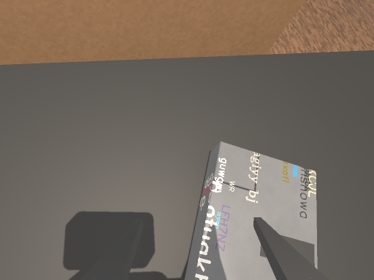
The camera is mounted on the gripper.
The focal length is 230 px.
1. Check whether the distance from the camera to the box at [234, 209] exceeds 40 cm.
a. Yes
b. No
b
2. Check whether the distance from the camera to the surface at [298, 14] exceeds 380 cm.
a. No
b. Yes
a
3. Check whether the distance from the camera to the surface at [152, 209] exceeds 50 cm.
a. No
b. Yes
a
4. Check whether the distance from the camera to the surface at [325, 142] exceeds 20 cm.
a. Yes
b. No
a
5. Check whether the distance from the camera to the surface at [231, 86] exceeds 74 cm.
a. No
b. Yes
a
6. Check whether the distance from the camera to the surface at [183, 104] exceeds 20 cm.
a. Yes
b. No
a
